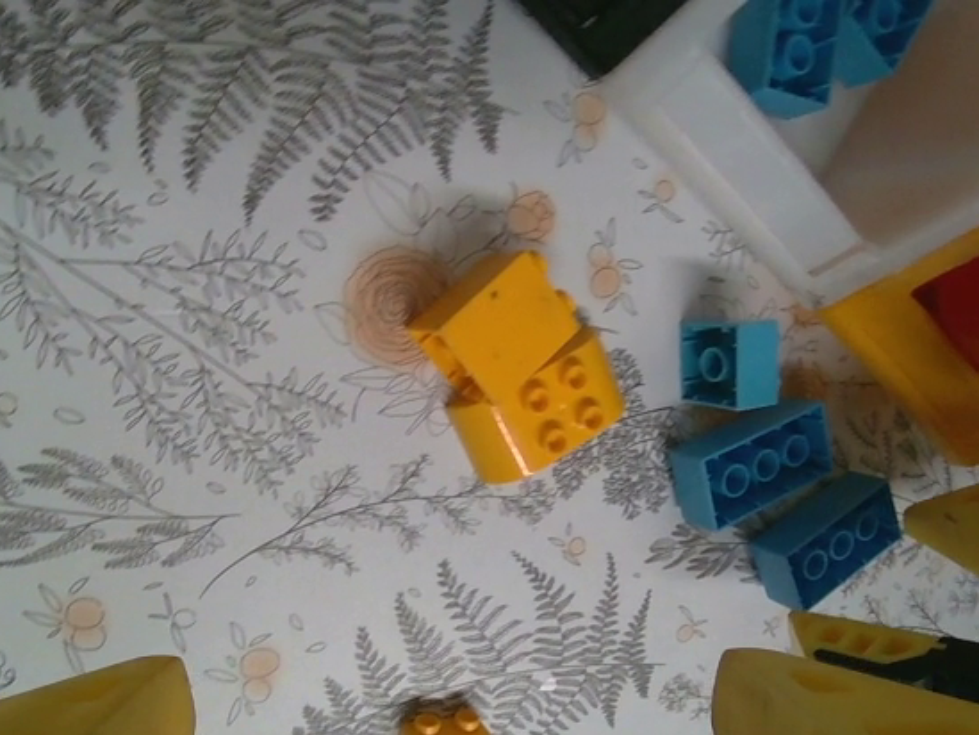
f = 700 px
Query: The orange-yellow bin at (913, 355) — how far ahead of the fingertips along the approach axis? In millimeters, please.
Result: 187 mm.
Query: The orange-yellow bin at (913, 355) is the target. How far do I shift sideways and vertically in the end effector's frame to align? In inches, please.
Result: 7.2 in right / 0.8 in down.
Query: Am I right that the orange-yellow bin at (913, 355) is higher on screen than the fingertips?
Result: Yes.
